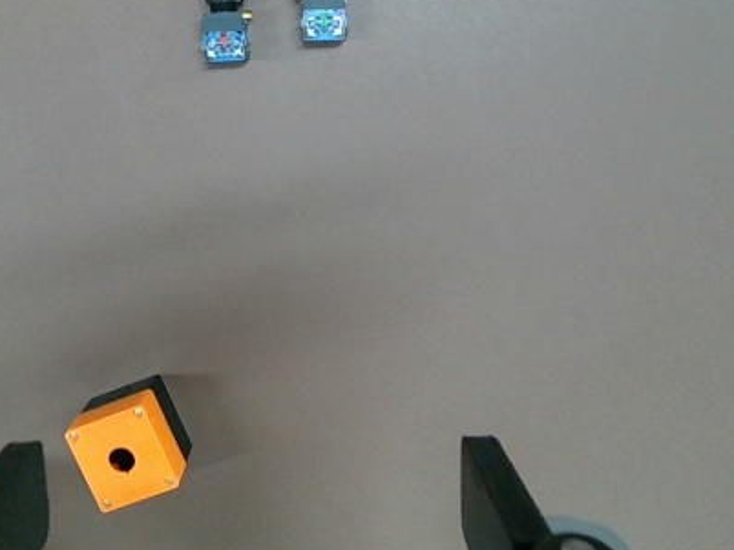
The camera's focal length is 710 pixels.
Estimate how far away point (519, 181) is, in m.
0.587
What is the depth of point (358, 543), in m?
0.648
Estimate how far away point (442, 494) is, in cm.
63.5
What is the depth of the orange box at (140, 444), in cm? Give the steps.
True span ~ 8.2 cm
Endpoints: (80, 468), (175, 431)
Span in pixels = sqrt((175 - 80)**2 + (468 - 431)**2) = 102 px
Depth = focal length * true span / span in pixels = 710 * 8.2 / 102 = 57.1 cm
